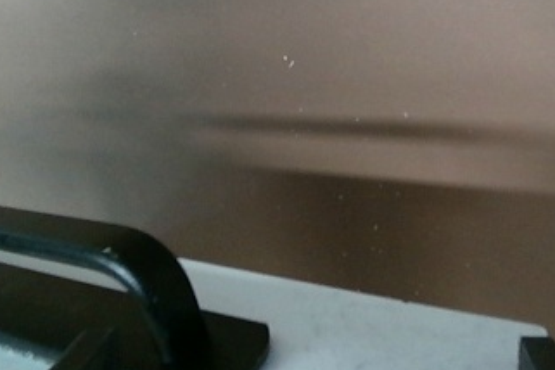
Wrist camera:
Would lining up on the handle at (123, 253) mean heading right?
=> nope
